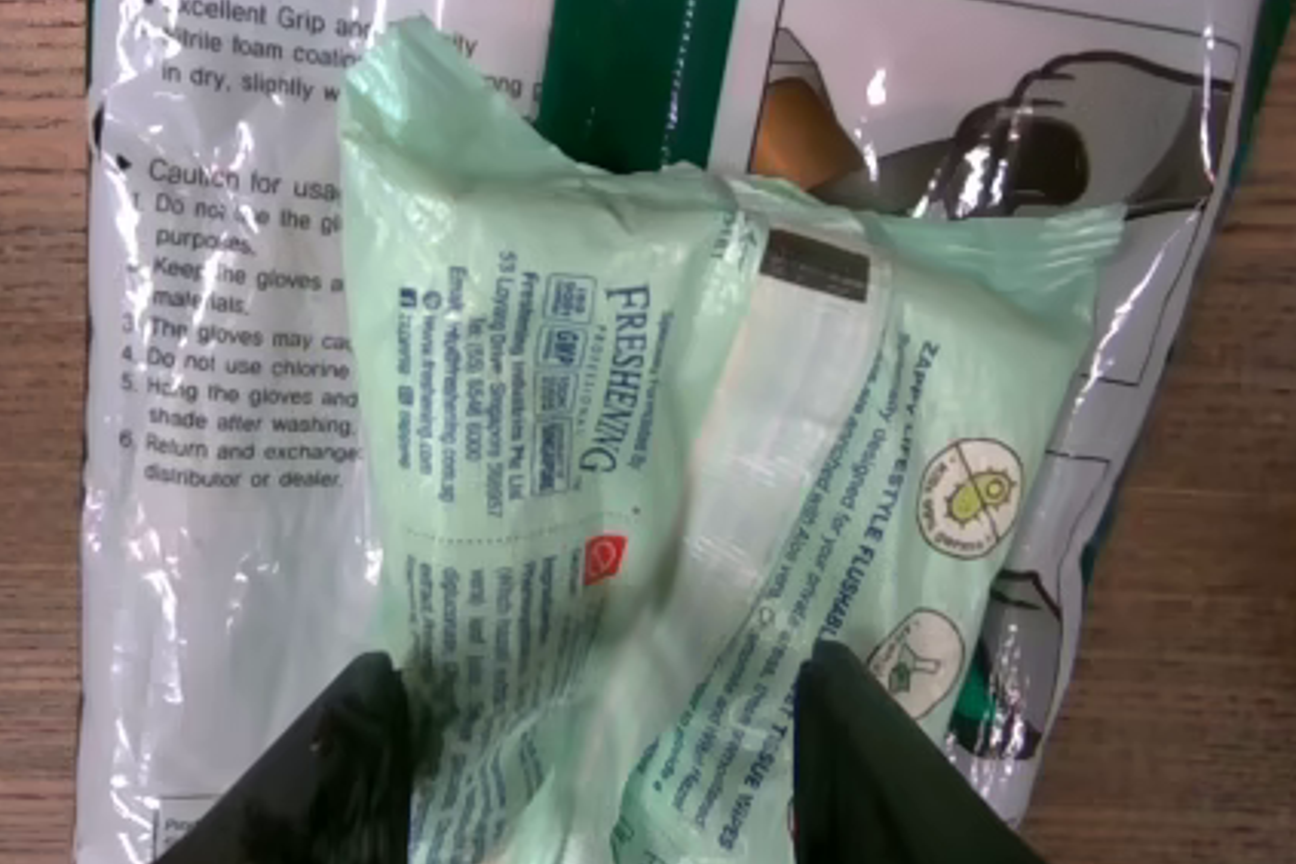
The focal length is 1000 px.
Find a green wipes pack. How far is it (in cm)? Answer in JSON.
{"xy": [715, 381], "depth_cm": 9.3}
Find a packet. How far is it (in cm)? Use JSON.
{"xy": [932, 16], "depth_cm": 10.5}
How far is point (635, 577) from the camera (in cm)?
9.6
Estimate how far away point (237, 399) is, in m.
0.117
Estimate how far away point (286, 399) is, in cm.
11.8
